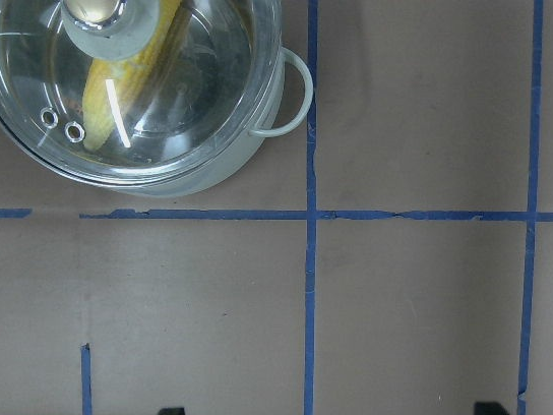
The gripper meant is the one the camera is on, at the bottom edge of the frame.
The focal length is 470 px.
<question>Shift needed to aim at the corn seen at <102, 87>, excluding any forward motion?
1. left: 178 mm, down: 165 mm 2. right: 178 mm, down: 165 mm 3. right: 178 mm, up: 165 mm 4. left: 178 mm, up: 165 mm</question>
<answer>4</answer>
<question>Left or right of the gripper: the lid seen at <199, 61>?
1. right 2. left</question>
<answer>2</answer>
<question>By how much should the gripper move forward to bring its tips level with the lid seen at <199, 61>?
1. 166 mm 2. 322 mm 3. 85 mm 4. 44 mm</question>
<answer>2</answer>
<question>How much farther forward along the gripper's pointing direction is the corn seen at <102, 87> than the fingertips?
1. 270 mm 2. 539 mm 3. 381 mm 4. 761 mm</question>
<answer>1</answer>
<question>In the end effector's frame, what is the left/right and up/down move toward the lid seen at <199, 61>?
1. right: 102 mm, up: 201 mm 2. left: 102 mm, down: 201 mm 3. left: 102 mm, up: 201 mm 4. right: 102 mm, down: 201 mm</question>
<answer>3</answer>
